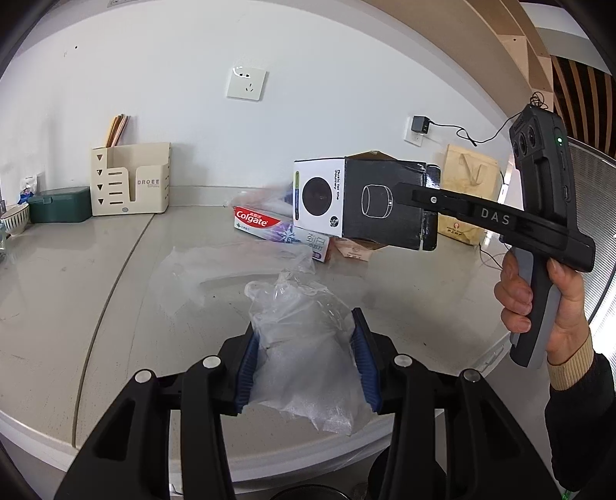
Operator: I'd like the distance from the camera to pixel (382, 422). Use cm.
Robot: around 15.9 centimetres
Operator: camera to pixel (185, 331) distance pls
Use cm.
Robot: around 21.1 centimetres
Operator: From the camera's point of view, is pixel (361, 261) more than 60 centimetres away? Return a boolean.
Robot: false
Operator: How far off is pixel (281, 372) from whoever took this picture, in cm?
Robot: around 9.1 centimetres
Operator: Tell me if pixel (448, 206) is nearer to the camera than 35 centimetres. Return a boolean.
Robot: true
